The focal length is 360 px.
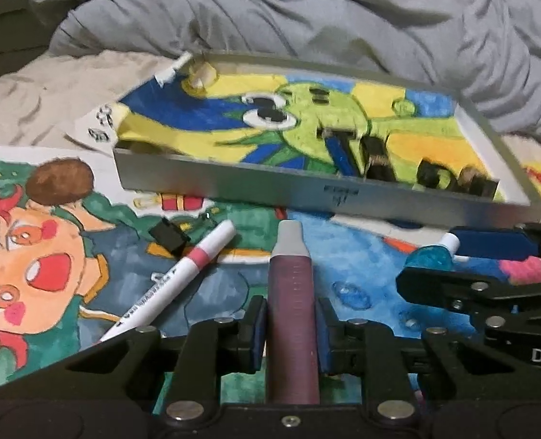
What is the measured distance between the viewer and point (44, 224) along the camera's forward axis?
8.71 inches

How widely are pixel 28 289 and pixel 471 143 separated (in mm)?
443

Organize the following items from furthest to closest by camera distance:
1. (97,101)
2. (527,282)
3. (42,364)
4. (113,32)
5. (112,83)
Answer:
1. (113,32)
2. (112,83)
3. (97,101)
4. (527,282)
5. (42,364)

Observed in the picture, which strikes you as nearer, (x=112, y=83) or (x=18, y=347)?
(x=18, y=347)

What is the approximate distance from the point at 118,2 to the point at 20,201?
40.0 centimetres

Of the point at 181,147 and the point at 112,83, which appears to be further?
the point at 112,83

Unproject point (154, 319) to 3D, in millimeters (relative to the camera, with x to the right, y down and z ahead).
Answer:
(-62, 53, 178)

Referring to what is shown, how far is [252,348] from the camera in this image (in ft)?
0.320

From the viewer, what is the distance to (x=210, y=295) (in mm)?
200

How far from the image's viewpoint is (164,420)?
0.057 meters

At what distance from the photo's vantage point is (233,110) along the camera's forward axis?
0.366m

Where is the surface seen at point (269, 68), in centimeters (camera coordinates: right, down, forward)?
(-0.3, -19.2, 43.0)

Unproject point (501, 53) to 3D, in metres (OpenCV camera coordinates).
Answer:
(0.315, -0.232, 0.382)

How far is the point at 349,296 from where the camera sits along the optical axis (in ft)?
0.680

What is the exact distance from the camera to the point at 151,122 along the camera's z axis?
27.6 centimetres

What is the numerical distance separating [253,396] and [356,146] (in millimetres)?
232

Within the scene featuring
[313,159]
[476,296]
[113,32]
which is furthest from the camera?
[113,32]

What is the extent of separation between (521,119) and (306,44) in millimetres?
310

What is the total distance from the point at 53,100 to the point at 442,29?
512mm

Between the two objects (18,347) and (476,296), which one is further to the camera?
(18,347)

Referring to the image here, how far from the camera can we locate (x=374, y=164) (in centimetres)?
27.5

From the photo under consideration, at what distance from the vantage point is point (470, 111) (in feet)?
1.252

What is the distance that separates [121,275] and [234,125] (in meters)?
0.195
